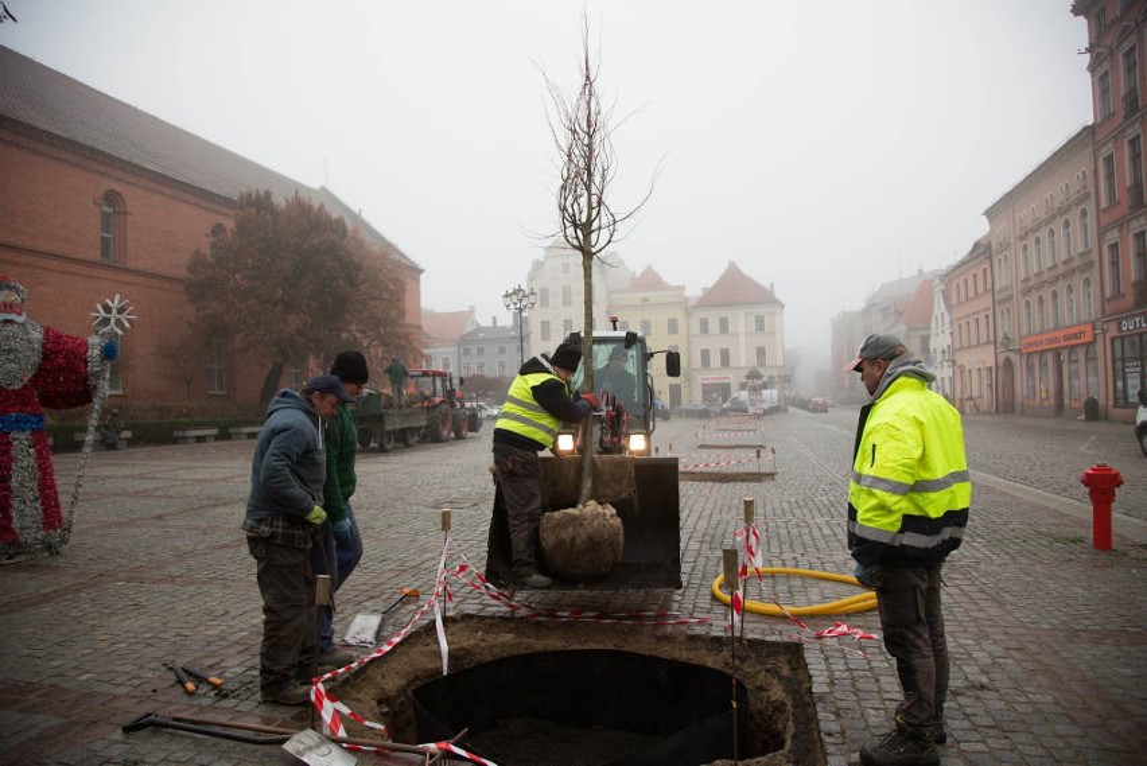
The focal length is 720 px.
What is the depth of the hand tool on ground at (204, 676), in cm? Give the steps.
Endpoints: (179, 667), (223, 685)
Actual span ~ 26.4 cm
Span in pixels = sqrt((223 - 179)**2 + (685 - 667)**2) = 48 px
Distance from the camera = focal length * actual span / span in pixels = 720 * 26.4 / 48 = 396.0 cm
